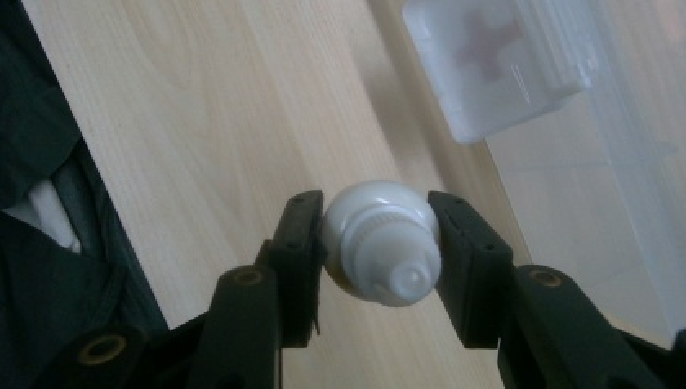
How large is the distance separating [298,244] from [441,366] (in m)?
0.192

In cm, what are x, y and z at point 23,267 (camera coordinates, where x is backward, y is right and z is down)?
(-26.5, -24.2, 5.5)

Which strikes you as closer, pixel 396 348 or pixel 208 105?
pixel 208 105

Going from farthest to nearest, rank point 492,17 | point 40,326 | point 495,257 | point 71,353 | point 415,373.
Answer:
point 40,326
point 415,373
point 492,17
point 495,257
point 71,353

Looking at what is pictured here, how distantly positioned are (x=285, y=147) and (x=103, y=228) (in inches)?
7.17

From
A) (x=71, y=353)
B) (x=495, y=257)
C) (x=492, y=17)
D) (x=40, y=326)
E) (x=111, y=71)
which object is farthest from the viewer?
(x=40, y=326)

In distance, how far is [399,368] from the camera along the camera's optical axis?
0.222 meters

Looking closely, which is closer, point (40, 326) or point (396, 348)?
point (396, 348)

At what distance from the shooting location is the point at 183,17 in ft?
0.647

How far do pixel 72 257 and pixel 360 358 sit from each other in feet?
0.755

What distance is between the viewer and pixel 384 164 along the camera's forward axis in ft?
0.695

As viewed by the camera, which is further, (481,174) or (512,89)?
(481,174)

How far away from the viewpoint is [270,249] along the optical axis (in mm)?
74

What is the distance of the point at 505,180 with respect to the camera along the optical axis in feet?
0.722

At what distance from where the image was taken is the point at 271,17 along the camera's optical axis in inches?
7.91

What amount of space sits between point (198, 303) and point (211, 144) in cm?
9.2

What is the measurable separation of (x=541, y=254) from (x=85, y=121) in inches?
11.10

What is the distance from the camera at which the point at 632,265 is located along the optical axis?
0.234m

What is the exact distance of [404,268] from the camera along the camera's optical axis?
0.230ft

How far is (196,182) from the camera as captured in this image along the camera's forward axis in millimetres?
202

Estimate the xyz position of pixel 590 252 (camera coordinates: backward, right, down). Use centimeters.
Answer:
(-23.0, 16.1, 3.8)

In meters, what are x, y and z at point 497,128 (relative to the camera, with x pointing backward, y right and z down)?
(-0.147, 0.064, -0.027)

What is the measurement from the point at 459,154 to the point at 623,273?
0.138 m
